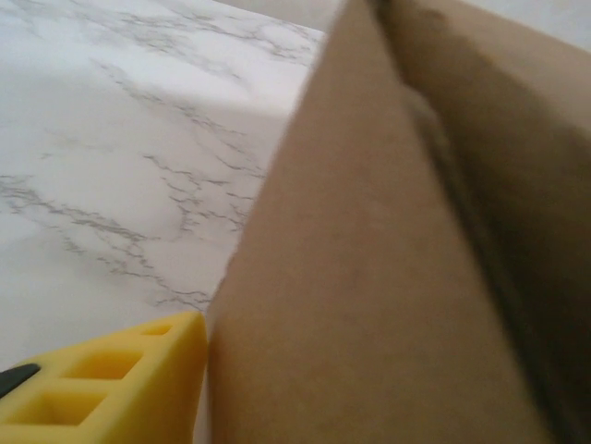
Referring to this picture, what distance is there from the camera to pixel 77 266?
6.54 inches

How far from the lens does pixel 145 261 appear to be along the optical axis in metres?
0.178

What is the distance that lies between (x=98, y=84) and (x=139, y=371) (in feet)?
0.712

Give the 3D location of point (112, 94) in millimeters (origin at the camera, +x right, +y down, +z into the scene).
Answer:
(-114, -78, 224)

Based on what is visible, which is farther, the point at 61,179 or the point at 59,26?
the point at 59,26

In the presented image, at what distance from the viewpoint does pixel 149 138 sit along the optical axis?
21.6cm

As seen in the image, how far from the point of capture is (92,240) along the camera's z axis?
17.4cm

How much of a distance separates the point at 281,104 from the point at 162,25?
0.109m

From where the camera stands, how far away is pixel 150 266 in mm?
178

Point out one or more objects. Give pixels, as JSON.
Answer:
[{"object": "raised cardboard wall", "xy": [397, 259]}]

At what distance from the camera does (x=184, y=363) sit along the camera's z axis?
0.255ft

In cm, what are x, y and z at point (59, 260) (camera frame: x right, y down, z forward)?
(-10.8, 1.8, 16.5)

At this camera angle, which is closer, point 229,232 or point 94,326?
point 94,326

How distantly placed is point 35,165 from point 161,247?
7.7cm

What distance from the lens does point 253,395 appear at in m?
0.075

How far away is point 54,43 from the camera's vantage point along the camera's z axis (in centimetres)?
22.9

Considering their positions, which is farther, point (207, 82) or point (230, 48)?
point (230, 48)

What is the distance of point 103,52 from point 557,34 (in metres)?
0.481
